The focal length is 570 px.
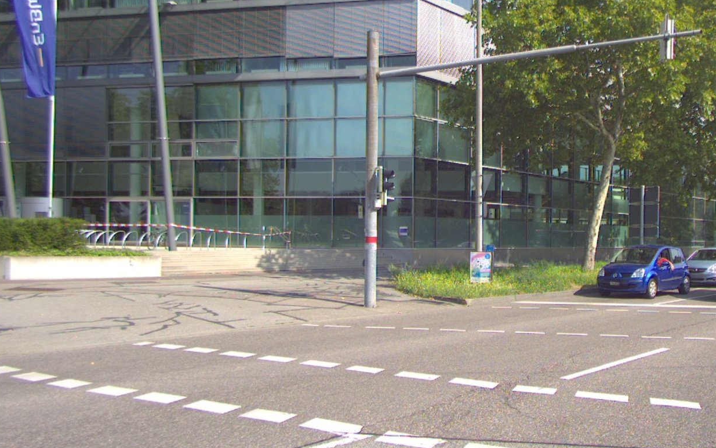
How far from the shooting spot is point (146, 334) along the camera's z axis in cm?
960

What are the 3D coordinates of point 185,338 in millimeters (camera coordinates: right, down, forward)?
(-2609, 1691, 9129)

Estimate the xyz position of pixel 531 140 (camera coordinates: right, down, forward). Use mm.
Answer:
(7368, -3413, 23579)

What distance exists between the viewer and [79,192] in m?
33.7

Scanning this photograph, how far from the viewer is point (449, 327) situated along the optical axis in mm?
10053

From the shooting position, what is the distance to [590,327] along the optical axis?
971 cm

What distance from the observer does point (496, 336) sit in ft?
29.8

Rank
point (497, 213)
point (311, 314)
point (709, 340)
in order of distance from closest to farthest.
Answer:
1. point (709, 340)
2. point (311, 314)
3. point (497, 213)

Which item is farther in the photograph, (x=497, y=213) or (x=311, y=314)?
(x=497, y=213)

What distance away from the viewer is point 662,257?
16713mm

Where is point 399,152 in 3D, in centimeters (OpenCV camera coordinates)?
(211, -343, 2863)

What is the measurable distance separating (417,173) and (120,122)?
67.4 ft

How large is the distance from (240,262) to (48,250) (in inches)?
254

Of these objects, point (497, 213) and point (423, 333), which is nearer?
point (423, 333)

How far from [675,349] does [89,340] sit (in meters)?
8.69

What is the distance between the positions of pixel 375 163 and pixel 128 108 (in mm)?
26404

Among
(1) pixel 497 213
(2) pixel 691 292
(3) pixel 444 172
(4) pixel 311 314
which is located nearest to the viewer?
(4) pixel 311 314

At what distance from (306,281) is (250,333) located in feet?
27.9

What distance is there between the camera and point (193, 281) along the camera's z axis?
17.2 metres

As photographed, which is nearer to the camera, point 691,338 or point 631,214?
point 691,338

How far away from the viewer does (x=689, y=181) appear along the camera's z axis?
3620 centimetres

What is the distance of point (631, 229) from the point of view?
25273 mm

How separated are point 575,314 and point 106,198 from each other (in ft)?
94.3
